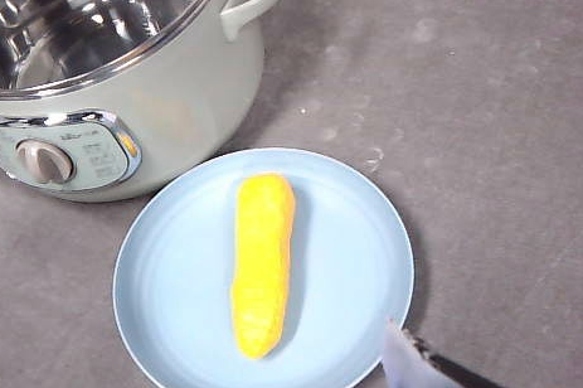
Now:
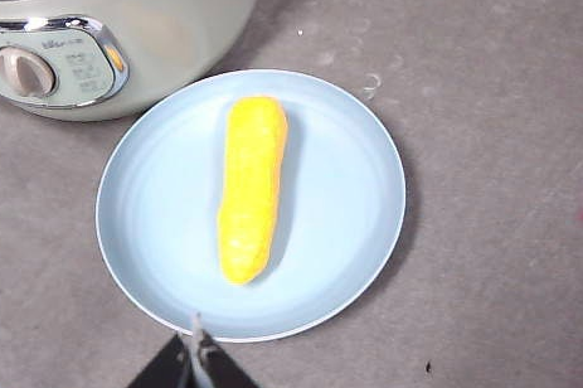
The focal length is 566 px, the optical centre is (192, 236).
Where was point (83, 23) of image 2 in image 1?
[98, 116]
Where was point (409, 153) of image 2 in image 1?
[415, 223]
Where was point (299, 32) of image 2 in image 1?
[302, 110]
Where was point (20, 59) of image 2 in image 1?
[40, 151]
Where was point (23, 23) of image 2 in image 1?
[43, 118]
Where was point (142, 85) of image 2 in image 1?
[155, 167]
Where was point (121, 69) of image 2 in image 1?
[134, 155]
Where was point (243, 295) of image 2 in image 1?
[260, 369]
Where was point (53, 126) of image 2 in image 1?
[72, 207]
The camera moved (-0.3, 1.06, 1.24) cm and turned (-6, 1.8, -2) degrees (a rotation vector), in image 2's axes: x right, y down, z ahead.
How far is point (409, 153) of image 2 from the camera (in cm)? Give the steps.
In image 1: (415, 223)
Lens distortion: small
Corrected for the turn = (415, 223) rotated by (6, -1.8, 2) degrees = (398, 171)
Shift in y = 171 - 153 = 18 px
Pixels from centre = 171 - 236 = -65 px
Depth = (focal length * move down - pixels from centre * move ahead) / shift = (566 * 1.06 - (-65) * 1.24) / 18 = (599.96 - (-80.6)) / 18 = 680.56 / 18 = 37.8 cm
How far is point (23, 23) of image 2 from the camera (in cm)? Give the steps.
In image 1: (43, 118)
Lens distortion: small
Corrected for the turn = (43, 118) rotated by (6, -1.8, 2) degrees = (25, 47)
Shift in y = 47 - 23 = 24 px
Pixels from centre = 47 - 236 = -189 px
Depth = (focal length * move down - pixels from centre * move ahead) / shift = (566 * 1.06 - (-189) * 1.24) / 24 = (599.96 - (-234.36)) / 24 = 834.32 / 24 = 34.8 cm
